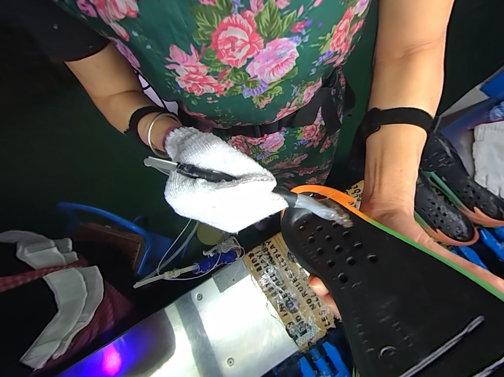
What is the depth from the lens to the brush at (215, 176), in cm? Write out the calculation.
Edge pixels: (149, 157), (350, 218)
True size parallel to the image plane ≈ 19.8 cm
Size in the image = √((350 − 149)² + (218 − 157)²) = 210 px
Focal length ≈ 210 px
Depth = focal length × true size ÷ size in the image = 210 × 19.8 ÷ 210 = 19.8 cm
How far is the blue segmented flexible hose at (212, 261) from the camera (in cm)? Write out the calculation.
Edge pixels: (193, 271), (237, 254)
True size parallel to the image plane ≈ 10.6 cm
Size in the image = √((237 − 193)² + (271 − 254)²) = 47 px
Depth = focal length × true size ÷ size in the image = 210 × 10.6 ÷ 47 = 47.4 cm
